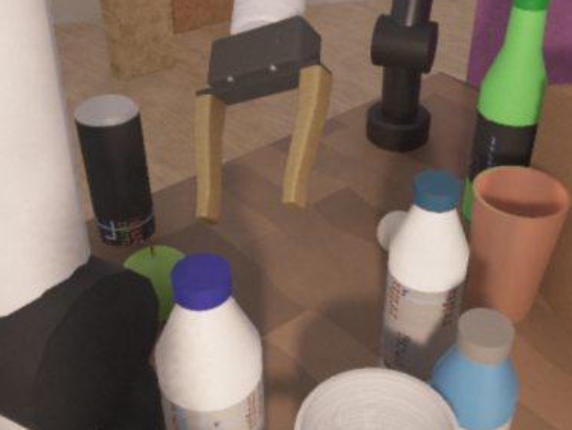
How far away does the cup at pixel 513,240 sit from the point where this was shot? 0.508m
How far away does the bottle at pixel 424,278 sit from the point where this was shot? 0.447m
How far away does the spot at 244,375 sit from the point where this was shot? 0.372m
How far away does the can at pixel 116,170 sit from the point where this was shot? 0.606m
How far away does the spot at 559,215 sit from the point where this was shot? 0.496m
How far away does the spot at 494,227 sit from the point where this was shot? 0.510m
